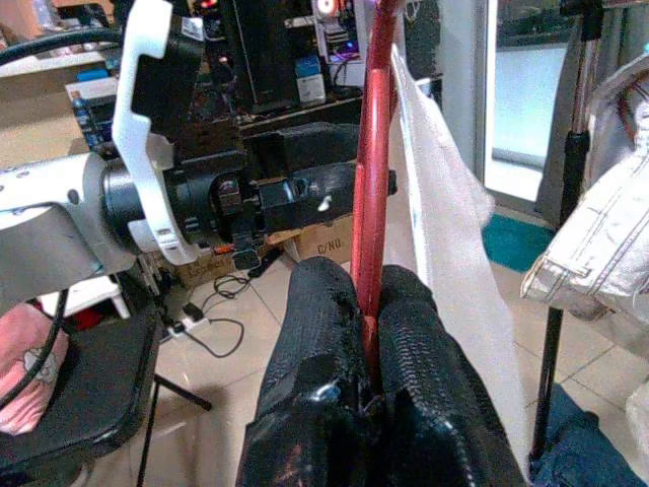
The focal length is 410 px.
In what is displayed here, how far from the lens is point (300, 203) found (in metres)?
0.19

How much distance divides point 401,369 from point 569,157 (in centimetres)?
67.3

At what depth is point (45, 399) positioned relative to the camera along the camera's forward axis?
83.1cm

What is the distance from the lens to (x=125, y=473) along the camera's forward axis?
3.280 ft

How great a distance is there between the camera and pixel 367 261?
78 mm

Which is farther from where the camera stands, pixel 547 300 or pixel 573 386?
pixel 573 386

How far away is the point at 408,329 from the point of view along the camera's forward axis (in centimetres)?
7.0

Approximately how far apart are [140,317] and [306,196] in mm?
936

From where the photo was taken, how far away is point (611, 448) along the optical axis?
850 millimetres

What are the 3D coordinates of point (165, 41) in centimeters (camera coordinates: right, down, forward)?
(-5.2, -6.6, 13.7)

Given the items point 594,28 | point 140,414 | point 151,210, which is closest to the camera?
point 151,210

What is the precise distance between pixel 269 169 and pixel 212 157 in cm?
2.9

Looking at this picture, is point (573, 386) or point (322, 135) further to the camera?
point (573, 386)

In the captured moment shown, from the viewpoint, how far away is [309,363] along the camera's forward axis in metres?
0.06

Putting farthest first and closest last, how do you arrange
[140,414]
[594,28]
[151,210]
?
[140,414], [594,28], [151,210]

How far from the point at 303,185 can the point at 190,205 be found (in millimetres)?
52

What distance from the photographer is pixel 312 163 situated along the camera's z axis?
0.651ft

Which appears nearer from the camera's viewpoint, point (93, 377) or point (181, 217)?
point (181, 217)

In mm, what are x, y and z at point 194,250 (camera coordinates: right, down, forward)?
(-61, 5, 198)

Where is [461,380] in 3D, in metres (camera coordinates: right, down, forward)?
(0.021, 0.022, 0.063)

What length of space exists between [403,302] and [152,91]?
12.2 cm

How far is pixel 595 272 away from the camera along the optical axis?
50.4 cm
